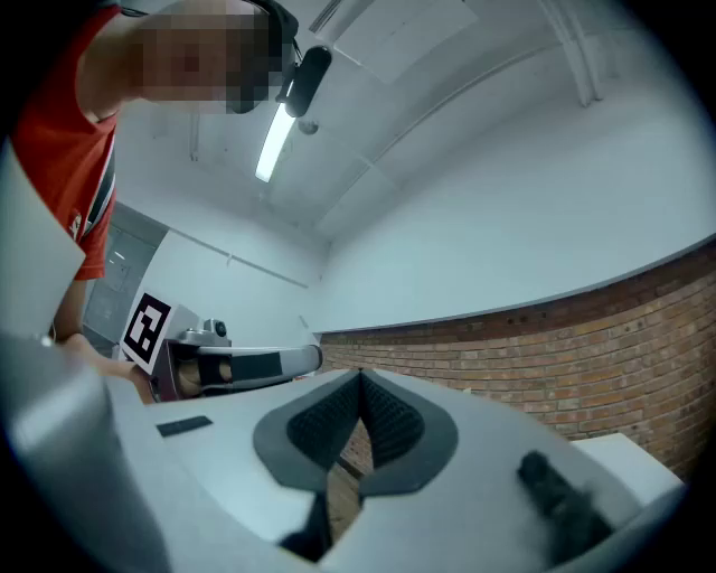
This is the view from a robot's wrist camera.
Input: From the camera's point of view, is pixel <417, 214> more than 3m away? Write 1 for yes and 0 for no.
Output: 0
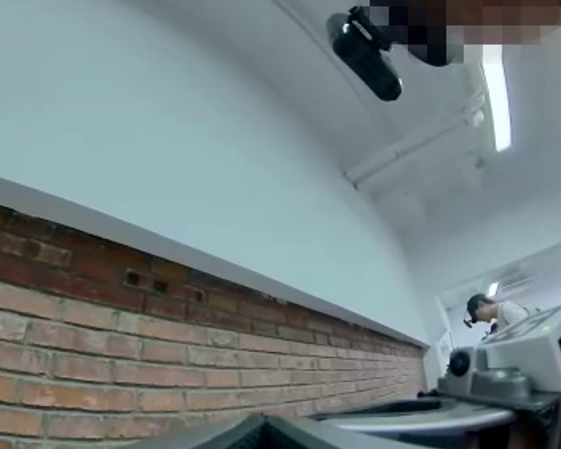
Input: From the camera's point of view, is pixel <354, 142> more than 4m away? Write 1 for yes and 0 for no.
Output: 0
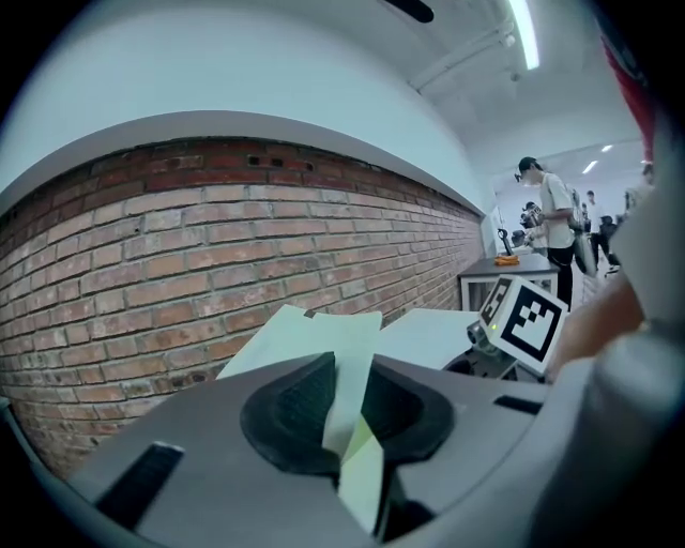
Input: From the camera's point of view, is pixel <246, 164> more than 0.2m away? Write 1 for yes and 0 for no.
Output: 1
